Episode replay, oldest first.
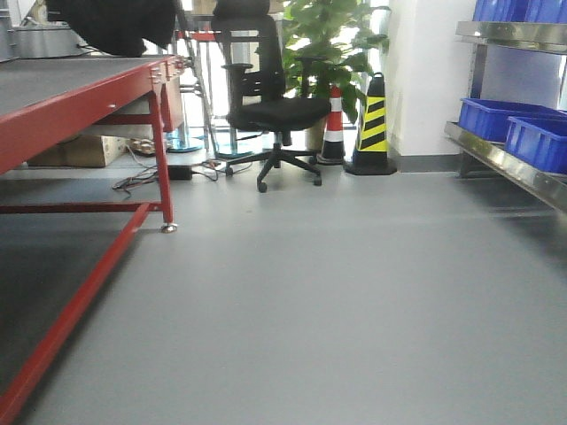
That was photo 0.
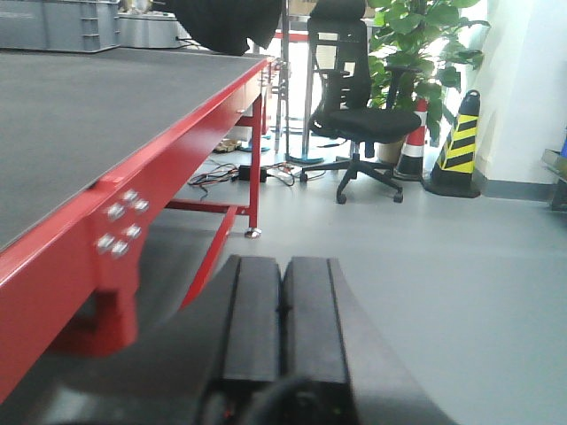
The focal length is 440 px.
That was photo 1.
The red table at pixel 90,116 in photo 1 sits 2.6 ft from the camera.
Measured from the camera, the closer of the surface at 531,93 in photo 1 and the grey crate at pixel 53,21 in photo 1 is the grey crate at pixel 53,21 in photo 1.
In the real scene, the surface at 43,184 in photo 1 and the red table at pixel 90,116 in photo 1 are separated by 1.1 ft, point to point.
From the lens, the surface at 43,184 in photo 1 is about 1.6 ft away.
